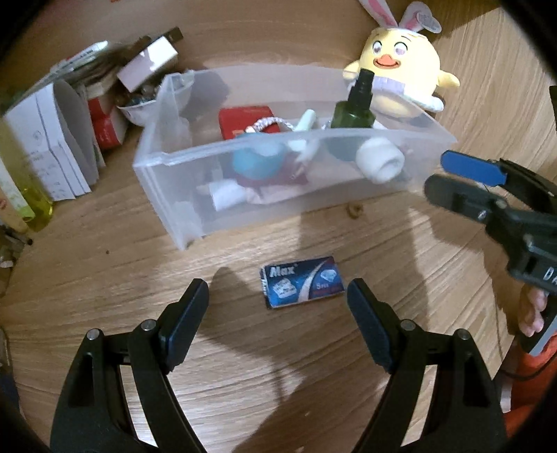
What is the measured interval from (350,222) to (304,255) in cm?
5.1

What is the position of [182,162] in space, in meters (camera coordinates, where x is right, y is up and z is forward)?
(-0.043, 0.028, 0.086)

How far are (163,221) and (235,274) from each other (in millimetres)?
56

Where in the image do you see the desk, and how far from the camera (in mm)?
(244, 383), 95 mm

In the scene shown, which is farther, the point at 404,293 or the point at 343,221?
the point at 343,221

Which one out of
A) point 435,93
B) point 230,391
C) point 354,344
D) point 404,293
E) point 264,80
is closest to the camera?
point 230,391

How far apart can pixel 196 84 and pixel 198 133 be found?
0.061m

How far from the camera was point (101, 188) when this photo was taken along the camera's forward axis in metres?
0.168

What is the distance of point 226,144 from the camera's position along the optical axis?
0.294 feet

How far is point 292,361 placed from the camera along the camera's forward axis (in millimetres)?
105

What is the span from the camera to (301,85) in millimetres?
219

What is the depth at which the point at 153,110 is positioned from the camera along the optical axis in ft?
0.352

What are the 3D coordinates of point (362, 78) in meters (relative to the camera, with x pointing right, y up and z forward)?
(0.075, 0.131, 0.147)

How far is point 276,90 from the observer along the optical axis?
215mm

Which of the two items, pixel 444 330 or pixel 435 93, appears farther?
pixel 435 93

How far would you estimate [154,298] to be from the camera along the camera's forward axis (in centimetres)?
11.8

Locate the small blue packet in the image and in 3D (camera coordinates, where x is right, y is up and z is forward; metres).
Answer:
(302, 281), at (0.015, -0.034, 0.127)

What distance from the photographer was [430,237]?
164mm

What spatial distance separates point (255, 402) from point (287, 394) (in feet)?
0.062
